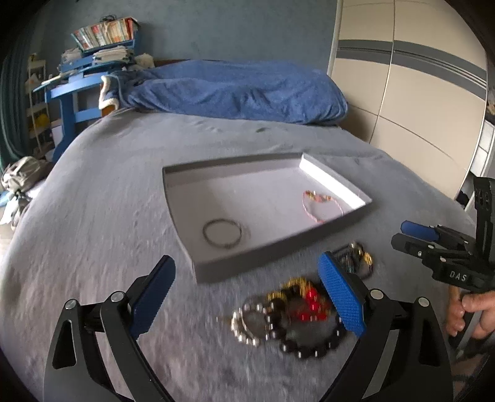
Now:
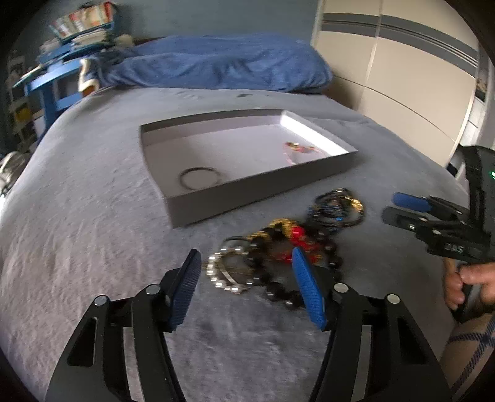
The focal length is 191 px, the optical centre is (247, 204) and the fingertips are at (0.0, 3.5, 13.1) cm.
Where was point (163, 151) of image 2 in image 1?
[186, 197]
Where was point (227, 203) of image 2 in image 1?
[249, 265]
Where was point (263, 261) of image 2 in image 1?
[279, 320]
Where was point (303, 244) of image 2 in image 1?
[315, 304]
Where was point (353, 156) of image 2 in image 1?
[368, 205]
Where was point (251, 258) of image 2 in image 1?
[270, 318]
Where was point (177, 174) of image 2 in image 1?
[200, 225]
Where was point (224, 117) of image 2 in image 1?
[245, 161]
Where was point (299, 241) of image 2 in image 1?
[312, 301]
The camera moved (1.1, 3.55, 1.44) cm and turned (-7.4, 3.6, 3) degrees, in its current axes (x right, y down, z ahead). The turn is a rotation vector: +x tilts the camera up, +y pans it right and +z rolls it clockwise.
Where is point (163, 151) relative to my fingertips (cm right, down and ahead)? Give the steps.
Same point in image 1: (186, 197)
Lens distortion: too large to triangulate
Depth ≈ 25.0 cm
Right of the camera ≈ -12.2 cm
Down from the camera ≈ -7.6 cm
Offset = (right, down, depth) - fingertips = (-12.2, -7.6, 25.0) - (0.0, 3.5, 13.1) = (-12.2, -11.1, 11.9) cm
Would the fingertips close on that exact spot? no
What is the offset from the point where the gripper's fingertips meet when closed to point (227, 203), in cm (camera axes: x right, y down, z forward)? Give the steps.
Same point in image 1: (249, 265)
Lens distortion: small
Corrected for the turn = (249, 265) rotated by (7.4, -3.6, -3) degrees = (240, 239)
Parallax in y = 239 - 203 = 36 px
Pixels from centre = 239 - 204 = 35 px
Depth = (focal length * move down - pixels from centre * move ahead) / parallax = (191 * 3.55 - 35 * 1.44) / 36 = (678.05 - 50.4) / 36 = 627.65 / 36 = 17.4 cm
Right of the camera = (x - centre x) * depth / focal length = (227 - 247) * 17.4 / 191 = -1.8 cm
Down from the camera = (y - centre y) * depth / focal length = (203 - 204) * 17.4 / 191 = -0.1 cm
Offset = (right, down, depth) - fingertips = (-1.8, -0.1, 17.4) - (0.0, 3.5, 13.1) = (-1.8, -3.6, 4.3) cm
Would the fingertips close on that exact spot? no
